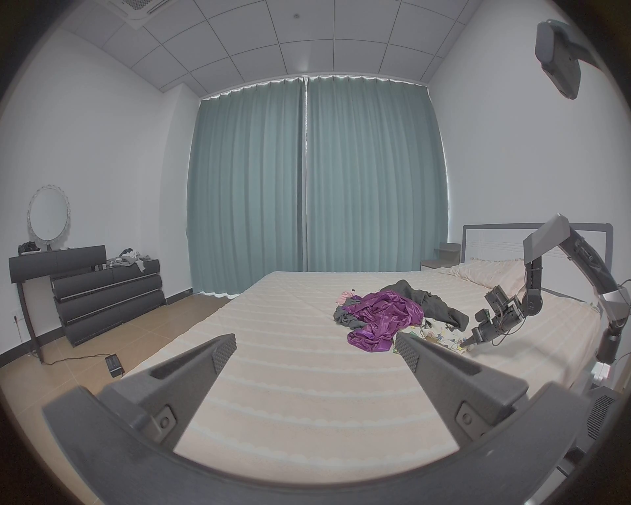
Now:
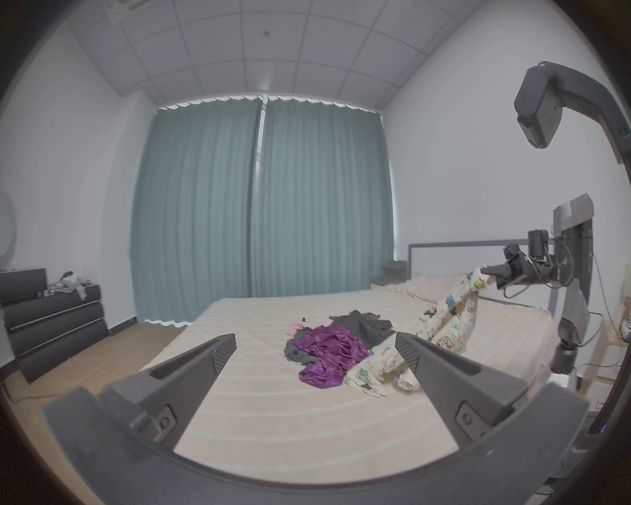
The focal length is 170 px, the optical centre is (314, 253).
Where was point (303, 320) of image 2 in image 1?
[352, 290]
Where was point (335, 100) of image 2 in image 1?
[378, 74]
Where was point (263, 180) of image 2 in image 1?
[312, 159]
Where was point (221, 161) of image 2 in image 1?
[269, 144]
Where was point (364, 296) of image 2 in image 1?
[415, 276]
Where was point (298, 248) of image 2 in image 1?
[349, 225]
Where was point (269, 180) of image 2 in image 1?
[318, 159]
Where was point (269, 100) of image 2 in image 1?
[310, 80]
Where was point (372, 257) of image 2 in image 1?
[424, 238]
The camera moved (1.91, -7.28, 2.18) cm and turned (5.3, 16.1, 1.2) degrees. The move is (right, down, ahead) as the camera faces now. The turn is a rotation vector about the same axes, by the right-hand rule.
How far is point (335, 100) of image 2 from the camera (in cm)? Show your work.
Match in image 1: (378, 74)
Lens distortion: too large to triangulate
Estimated depth: about 188.3 cm
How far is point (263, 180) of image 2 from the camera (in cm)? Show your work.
Match in image 1: (312, 159)
Lens distortion: too large to triangulate
Estimated depth: about 172.7 cm
